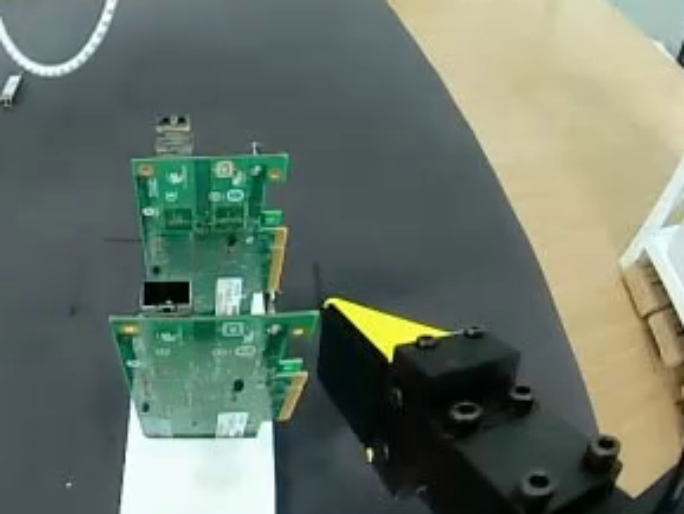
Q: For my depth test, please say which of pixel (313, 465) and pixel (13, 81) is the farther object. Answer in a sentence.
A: Of pixel (313, 465) and pixel (13, 81), the more remote from the camera is pixel (13, 81).
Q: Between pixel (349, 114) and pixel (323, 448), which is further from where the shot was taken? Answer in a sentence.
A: Comparing how far pixel (323, 448) and pixel (349, 114) are from the camera, the farther is pixel (349, 114).
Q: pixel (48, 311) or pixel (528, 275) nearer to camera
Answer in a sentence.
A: Between pixel (528, 275) and pixel (48, 311), the nearer to the camera turns out to be pixel (48, 311).
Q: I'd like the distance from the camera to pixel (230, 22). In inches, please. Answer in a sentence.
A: The distance from the camera to pixel (230, 22) is 22.2 inches.
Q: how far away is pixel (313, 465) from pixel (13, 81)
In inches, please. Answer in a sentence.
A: The 3D distance between pixel (13, 81) and pixel (313, 465) comes to 18.5 inches.
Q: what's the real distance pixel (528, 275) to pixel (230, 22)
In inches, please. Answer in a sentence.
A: Pixel (230, 22) lies at a distance from pixel (528, 275) of about 18.1 inches.
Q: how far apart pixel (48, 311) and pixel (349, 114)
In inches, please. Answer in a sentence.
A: Pixel (48, 311) and pixel (349, 114) are 12.7 inches apart.
